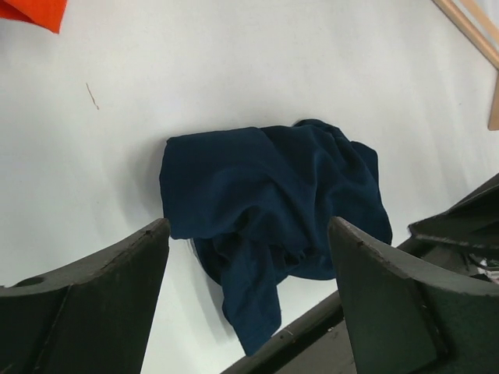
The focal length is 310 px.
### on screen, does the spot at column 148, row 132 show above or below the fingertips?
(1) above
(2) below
1

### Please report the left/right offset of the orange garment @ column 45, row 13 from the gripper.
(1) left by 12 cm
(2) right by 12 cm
1

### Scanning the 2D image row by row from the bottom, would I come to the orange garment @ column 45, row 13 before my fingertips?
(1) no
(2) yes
1

